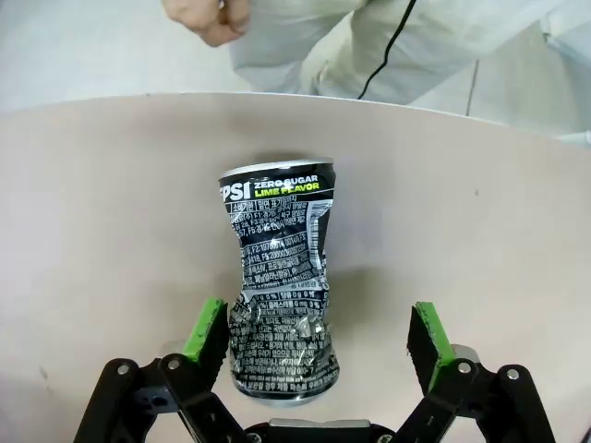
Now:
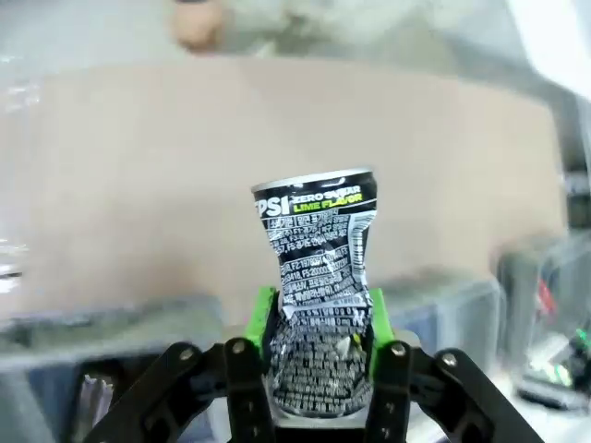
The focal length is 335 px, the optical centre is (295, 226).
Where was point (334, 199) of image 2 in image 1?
moved
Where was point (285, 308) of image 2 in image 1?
moved
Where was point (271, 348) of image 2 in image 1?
moved
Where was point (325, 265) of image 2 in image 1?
moved
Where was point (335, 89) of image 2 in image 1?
[473, 195]
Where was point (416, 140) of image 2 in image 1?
[571, 295]
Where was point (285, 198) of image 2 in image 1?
moved
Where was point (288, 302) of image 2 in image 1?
moved
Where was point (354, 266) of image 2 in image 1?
moved
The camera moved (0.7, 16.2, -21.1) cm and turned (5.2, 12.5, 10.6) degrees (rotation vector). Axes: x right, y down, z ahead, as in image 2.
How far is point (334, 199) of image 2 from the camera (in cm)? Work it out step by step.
In image 1: it moved, so can't triangulate
Depth by eye ≈ 12.6 cm
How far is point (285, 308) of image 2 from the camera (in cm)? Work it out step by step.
In image 1: it moved, so can't triangulate
Depth by eye ≈ 13.4 cm
